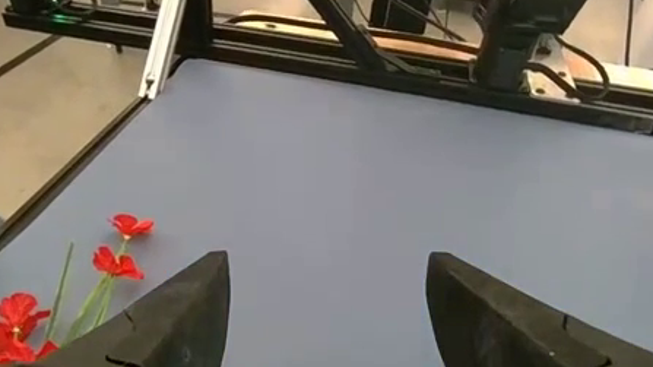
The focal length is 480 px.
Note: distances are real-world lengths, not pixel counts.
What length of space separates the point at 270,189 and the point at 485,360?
32.8 centimetres

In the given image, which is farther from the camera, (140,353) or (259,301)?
(259,301)

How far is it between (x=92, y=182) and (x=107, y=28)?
0.30m

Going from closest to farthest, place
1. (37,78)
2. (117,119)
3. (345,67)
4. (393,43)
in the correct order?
(117,119)
(345,67)
(393,43)
(37,78)

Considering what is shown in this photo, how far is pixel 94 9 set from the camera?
0.62 metres

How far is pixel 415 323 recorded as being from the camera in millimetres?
312

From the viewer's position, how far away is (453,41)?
0.63m

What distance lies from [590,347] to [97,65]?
2549mm

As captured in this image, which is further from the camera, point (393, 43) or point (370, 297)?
point (393, 43)

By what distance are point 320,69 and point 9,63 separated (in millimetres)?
2275

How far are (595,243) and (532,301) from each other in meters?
0.35

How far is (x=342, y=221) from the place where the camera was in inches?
14.93

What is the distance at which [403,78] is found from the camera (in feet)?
1.78

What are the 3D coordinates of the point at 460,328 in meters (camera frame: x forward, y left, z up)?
(0.090, -0.025, -0.027)

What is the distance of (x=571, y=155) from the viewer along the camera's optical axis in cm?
47.9

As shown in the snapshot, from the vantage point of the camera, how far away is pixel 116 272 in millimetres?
295

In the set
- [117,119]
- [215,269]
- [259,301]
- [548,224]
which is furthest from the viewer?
[117,119]

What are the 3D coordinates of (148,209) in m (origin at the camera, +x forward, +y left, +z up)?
(0.367, 0.143, -0.021)

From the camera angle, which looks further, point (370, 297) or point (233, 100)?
point (233, 100)

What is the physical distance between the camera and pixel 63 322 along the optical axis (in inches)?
11.04

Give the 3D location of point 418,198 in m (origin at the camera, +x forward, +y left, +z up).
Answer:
(0.409, -0.077, -0.013)

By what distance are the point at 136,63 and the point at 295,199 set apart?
2.20 meters

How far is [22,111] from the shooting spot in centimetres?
189.3
